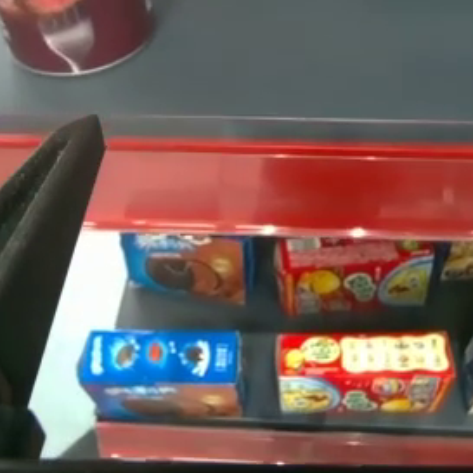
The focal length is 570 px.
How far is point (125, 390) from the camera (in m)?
0.48
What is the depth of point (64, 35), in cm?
21.8
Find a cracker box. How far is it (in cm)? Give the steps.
Location: (383, 371)
Edges: (278, 374), (453, 371)
Span in the image = sqrt((453 - 278)^2 + (374 - 371)^2) = 175 px
Actual span ≈ 14.7 cm
Distance from the camera = focal length * actual span / span in the image = 570 * 14.7 / 175 = 47.9 cm
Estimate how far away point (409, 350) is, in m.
0.48
